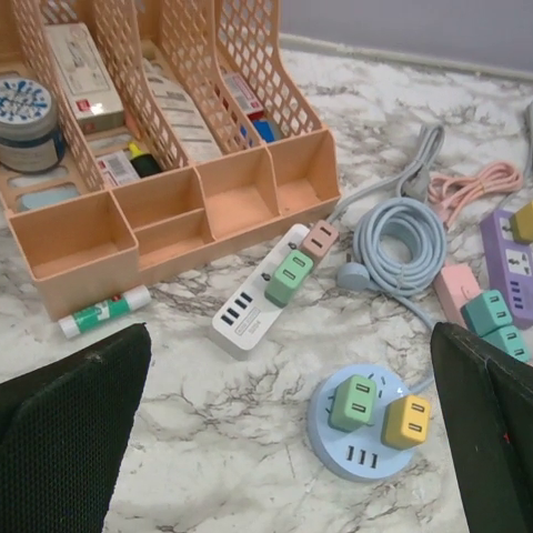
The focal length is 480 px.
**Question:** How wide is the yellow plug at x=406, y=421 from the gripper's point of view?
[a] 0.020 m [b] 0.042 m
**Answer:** b

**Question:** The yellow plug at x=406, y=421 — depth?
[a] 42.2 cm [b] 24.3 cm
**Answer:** a

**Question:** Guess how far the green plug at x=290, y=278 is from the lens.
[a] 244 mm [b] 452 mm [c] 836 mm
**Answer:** b

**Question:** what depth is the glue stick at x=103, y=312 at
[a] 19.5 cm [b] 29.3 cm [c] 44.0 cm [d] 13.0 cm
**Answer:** c

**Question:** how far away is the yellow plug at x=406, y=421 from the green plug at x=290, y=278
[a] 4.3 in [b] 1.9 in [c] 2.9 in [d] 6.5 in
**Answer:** d

